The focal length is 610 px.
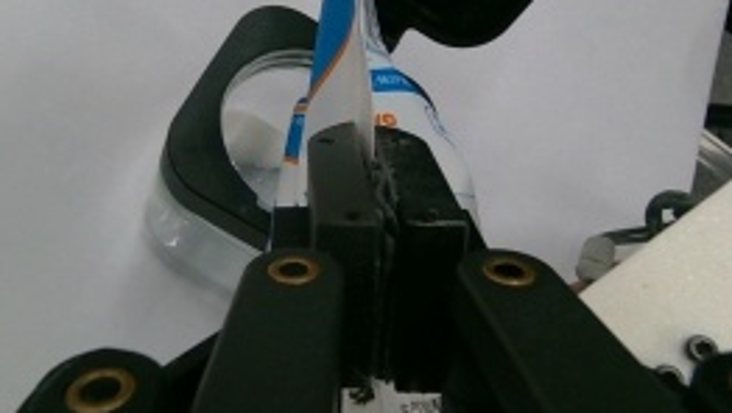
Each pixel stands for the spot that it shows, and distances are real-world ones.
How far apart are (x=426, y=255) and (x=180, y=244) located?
0.164m

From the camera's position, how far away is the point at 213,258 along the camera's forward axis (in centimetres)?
23.2

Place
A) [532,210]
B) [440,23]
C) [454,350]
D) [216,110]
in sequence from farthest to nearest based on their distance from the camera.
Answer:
[532,210] → [440,23] → [216,110] → [454,350]

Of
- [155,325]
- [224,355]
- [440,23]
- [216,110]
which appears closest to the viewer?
[224,355]

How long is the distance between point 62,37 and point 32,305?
0.113 meters

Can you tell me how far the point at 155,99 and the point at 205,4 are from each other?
0.190 feet

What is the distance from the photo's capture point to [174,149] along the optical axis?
0.525 ft

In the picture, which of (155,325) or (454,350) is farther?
(155,325)

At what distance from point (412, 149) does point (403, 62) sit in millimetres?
214

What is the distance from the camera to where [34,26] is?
236 millimetres

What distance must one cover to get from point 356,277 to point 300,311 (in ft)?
0.057

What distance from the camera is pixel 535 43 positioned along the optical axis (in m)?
0.355

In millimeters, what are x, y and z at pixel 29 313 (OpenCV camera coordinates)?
(-118, 38, 203)

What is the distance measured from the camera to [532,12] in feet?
1.193

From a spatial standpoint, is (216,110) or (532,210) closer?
(216,110)

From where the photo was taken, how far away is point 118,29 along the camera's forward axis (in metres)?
0.252

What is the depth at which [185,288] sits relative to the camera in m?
0.228

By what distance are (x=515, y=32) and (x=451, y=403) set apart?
1.002 ft

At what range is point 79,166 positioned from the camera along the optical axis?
0.742ft

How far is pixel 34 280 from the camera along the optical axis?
20.7 cm

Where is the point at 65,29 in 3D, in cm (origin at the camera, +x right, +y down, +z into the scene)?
(-12.8, -7.5, 24.2)

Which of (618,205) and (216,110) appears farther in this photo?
(618,205)

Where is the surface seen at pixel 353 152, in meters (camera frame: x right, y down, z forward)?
(-0.002, -0.009, 0.103)
